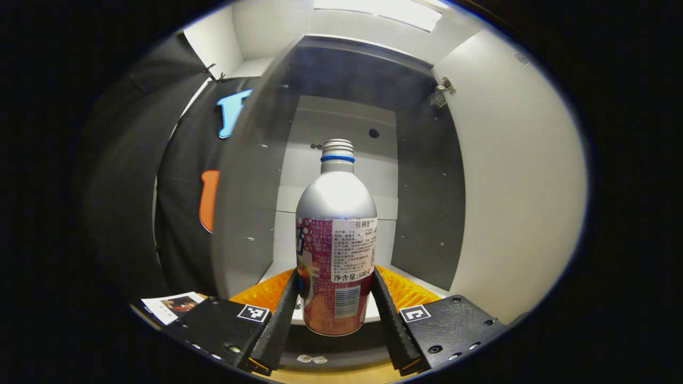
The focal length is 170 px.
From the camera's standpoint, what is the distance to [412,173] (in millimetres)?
404

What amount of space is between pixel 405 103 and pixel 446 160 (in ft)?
0.993

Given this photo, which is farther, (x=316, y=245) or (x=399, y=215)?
(x=399, y=215)

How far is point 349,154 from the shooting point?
12.2 centimetres

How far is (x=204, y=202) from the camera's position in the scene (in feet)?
1.607

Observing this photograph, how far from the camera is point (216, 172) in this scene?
52.8 cm

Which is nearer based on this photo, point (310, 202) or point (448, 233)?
point (310, 202)

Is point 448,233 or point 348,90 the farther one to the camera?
point 348,90

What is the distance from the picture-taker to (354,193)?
11.0 cm

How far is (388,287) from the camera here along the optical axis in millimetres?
102

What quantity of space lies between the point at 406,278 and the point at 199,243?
2.276 feet

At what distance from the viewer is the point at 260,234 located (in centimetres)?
28.4

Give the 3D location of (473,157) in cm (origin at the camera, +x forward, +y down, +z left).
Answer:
(20.5, -6.6, -21.1)

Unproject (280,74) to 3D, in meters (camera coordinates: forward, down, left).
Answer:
(0.225, -0.249, 0.108)

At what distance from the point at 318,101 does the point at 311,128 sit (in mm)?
130

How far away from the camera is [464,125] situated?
0.216 metres

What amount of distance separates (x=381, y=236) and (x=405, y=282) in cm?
35.0
